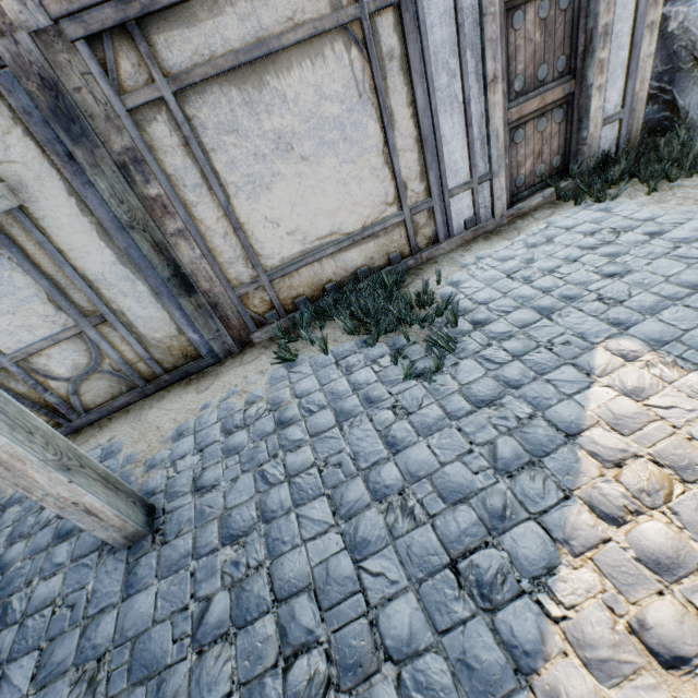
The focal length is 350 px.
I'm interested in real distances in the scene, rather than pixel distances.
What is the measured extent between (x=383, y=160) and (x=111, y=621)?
4.36 metres

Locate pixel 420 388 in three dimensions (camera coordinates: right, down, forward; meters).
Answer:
(0.58, 0.32, 2.84)

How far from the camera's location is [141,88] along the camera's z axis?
8.96 ft

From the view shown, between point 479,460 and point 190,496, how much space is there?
2188 millimetres

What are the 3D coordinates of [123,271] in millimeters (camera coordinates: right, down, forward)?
(-2145, -743, 3324)

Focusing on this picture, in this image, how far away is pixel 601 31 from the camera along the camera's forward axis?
3674mm

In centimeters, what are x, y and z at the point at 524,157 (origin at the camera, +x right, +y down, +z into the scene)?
(213, -233, 424)

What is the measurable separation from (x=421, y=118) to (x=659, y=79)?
400cm

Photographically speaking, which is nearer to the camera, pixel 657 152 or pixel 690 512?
pixel 690 512

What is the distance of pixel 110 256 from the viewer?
3230mm

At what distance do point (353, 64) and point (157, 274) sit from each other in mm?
2660

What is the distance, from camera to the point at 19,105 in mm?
2529

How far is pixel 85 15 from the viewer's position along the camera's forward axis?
2438 mm

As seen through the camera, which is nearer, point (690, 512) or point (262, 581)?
point (690, 512)

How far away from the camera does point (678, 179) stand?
13.2 ft

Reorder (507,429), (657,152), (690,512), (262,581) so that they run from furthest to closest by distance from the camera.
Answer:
(657,152) → (507,429) → (262,581) → (690,512)

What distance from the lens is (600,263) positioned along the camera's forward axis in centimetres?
333

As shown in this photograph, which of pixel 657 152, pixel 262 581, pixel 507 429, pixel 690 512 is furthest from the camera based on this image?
pixel 657 152

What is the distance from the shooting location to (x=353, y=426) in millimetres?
2760

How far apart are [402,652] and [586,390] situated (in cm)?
192

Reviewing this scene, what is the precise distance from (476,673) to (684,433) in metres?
1.70

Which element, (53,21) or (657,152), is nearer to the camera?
(53,21)

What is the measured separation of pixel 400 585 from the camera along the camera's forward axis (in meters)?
1.85
